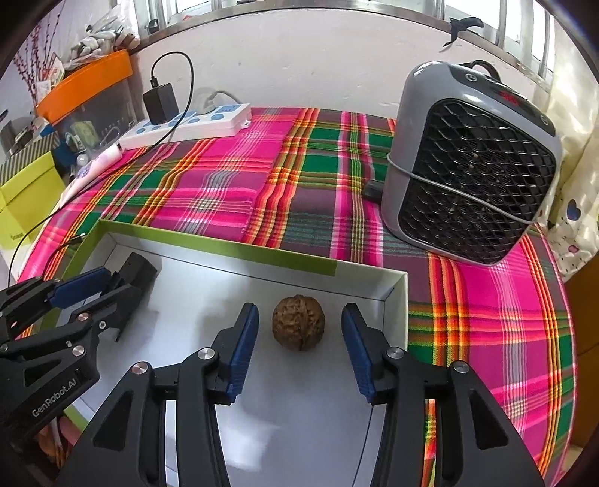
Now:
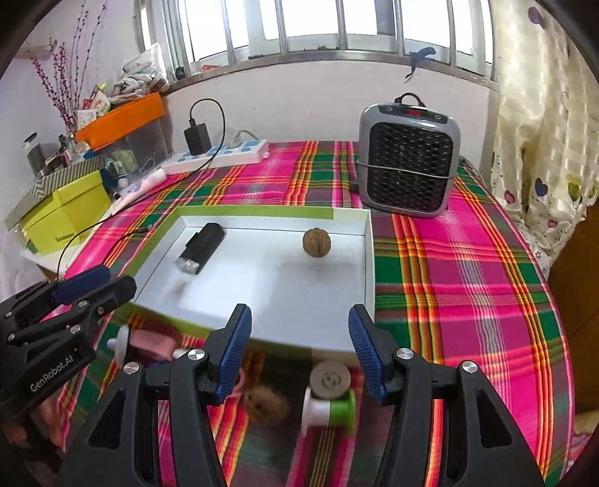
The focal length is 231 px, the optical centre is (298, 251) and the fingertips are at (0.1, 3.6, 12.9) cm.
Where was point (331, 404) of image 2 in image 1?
out of view
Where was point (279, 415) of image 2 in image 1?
out of view
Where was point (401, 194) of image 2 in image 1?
[455, 233]
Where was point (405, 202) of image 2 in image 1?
[457, 246]
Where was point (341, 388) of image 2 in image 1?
out of view
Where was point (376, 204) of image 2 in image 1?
[409, 239]
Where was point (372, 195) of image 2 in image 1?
[406, 225]
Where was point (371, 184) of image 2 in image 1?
[409, 206]
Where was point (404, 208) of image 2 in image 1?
[451, 253]
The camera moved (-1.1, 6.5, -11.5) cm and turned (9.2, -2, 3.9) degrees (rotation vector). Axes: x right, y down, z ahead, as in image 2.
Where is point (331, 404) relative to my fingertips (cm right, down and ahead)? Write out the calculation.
Same point in image 1: out of view, so can't triangulate
Depth ≈ 11.5 cm
Right of the camera ≈ 2.0 cm
Down from the camera ≈ 9.2 cm
From the fingertips = (right, down, depth) - fingertips = (2.0, 9.2, 11.5) - (0.1, 3.6, 12.9) = (1.9, 5.6, -1.4) cm
Is that point where the fingertips would close? no
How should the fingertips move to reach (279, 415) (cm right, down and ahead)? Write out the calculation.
Same point in image 1: out of view, so can't triangulate
Depth ≈ 11.3 cm
Right of the camera ≈ -1.1 cm
Down from the camera ≈ 9.8 cm
From the fingertips = (right, down, depth) - fingertips = (-1.1, 9.8, 11.3) - (0.1, 3.6, 12.9) = (-1.2, 6.2, -1.6) cm
Is that point where the fingertips would close? no
